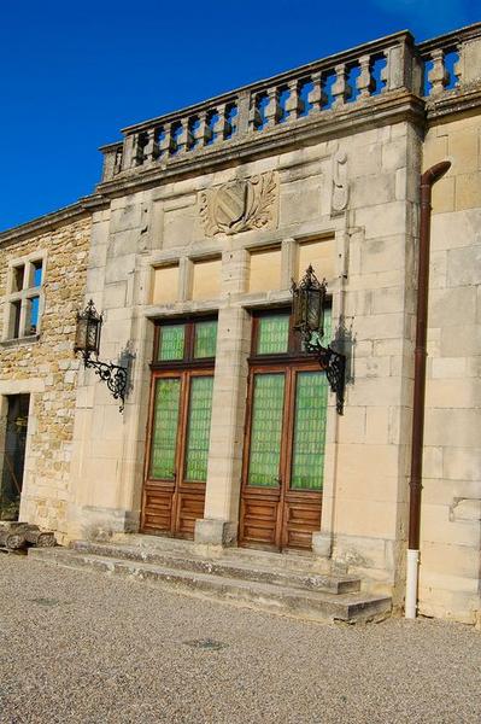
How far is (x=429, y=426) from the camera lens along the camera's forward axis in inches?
296

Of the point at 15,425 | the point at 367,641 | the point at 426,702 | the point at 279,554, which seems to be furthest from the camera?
the point at 15,425

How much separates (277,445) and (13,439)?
19.3 feet

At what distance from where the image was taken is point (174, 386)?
32.2 ft

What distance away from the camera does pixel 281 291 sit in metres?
8.75

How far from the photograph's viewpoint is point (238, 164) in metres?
9.38

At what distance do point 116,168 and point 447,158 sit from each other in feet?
16.4

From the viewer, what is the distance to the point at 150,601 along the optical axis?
741 cm

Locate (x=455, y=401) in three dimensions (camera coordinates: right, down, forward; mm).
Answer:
(1997, 365, 7395)

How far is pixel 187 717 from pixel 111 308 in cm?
689

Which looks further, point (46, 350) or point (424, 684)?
point (46, 350)

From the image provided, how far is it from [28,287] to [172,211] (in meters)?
3.93

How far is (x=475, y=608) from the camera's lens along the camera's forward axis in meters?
6.97

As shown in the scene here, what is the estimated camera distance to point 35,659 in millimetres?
5172

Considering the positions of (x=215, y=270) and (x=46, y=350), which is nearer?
(x=215, y=270)

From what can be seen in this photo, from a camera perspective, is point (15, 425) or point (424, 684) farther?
point (15, 425)

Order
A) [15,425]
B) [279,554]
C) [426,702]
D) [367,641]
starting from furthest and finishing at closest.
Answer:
1. [15,425]
2. [279,554]
3. [367,641]
4. [426,702]

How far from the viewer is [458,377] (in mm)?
7406

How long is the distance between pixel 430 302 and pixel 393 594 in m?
2.77

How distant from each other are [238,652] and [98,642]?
3.32 ft

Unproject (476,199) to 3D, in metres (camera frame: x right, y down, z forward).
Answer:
(2.26, -1.55, 7.59)

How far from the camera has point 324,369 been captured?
8.13 meters

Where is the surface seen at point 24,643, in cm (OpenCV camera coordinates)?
(-152, 198, 559)
